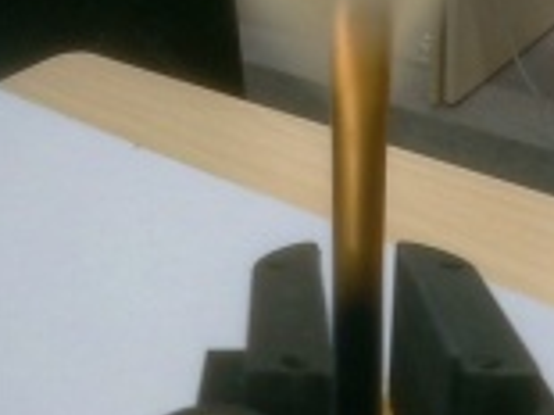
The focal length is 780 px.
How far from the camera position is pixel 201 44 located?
1363mm

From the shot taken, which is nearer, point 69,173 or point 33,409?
point 33,409

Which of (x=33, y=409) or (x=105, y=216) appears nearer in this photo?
(x=33, y=409)

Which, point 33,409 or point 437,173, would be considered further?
point 437,173

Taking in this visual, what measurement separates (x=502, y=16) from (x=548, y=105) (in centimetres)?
22.7

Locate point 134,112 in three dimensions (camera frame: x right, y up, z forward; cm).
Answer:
(-9.3, 6.1, 51.1)

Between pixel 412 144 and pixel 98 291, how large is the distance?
142.5 centimetres

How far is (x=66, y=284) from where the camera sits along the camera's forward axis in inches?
13.42

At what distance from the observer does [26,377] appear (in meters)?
0.295

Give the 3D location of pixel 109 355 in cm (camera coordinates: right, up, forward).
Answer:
(-6.5, -5.8, 30.0)

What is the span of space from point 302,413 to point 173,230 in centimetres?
29.6

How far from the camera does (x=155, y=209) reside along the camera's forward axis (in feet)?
1.250

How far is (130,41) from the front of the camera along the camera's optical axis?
1284 mm

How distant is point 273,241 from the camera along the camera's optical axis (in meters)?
0.350

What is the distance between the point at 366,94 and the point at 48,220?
317 mm

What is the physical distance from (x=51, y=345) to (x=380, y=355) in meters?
0.243

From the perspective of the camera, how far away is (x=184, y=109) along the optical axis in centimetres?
50.9

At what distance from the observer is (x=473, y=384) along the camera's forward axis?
7.2cm

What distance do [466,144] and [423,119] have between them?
139 millimetres

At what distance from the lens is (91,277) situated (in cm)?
34.2

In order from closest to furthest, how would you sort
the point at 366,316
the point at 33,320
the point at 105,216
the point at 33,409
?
the point at 366,316 → the point at 33,409 → the point at 33,320 → the point at 105,216

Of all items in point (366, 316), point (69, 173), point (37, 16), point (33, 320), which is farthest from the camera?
point (37, 16)

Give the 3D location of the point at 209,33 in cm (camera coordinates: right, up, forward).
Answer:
(-11.7, 29.7, 136.2)
